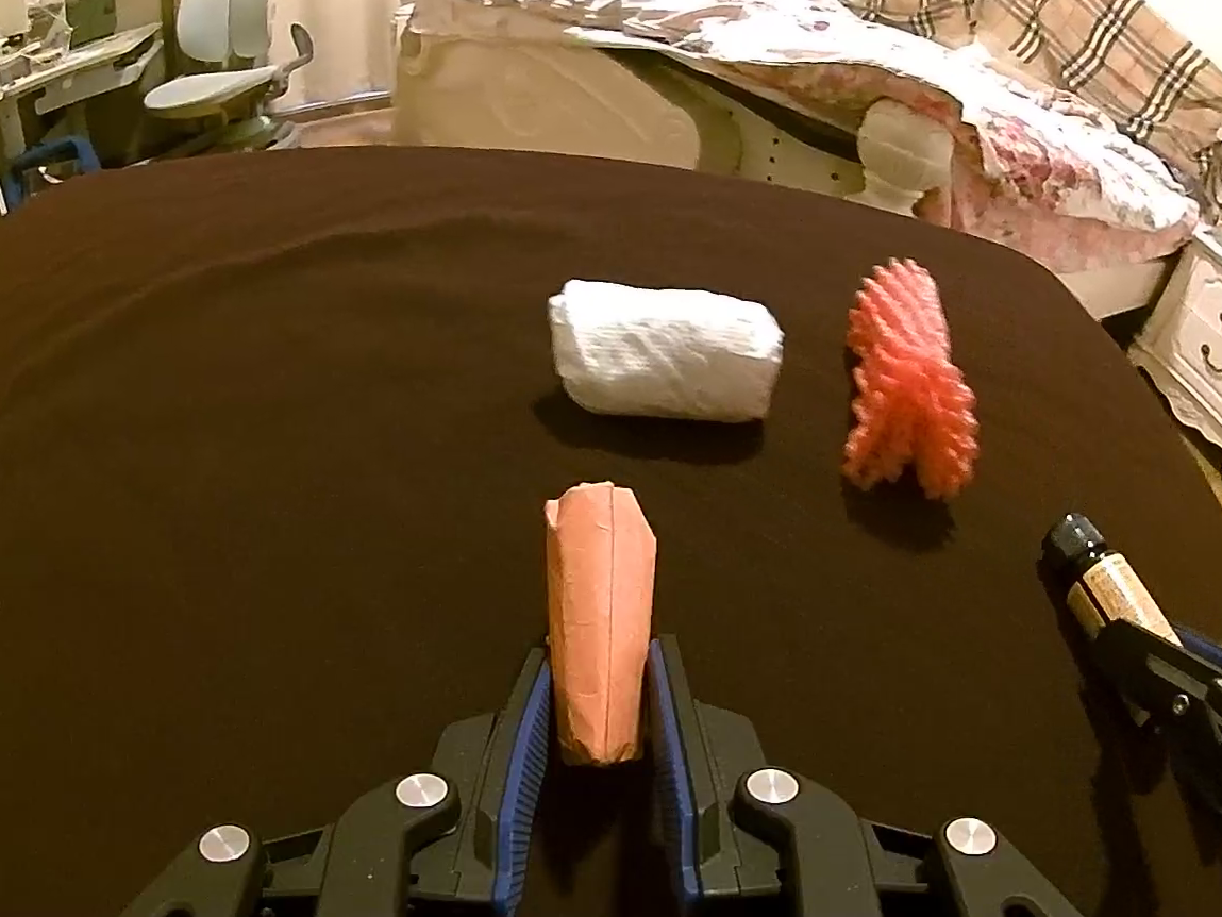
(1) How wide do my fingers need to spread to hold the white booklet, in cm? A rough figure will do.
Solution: Not in the image.
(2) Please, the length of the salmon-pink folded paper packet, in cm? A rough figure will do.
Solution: 5
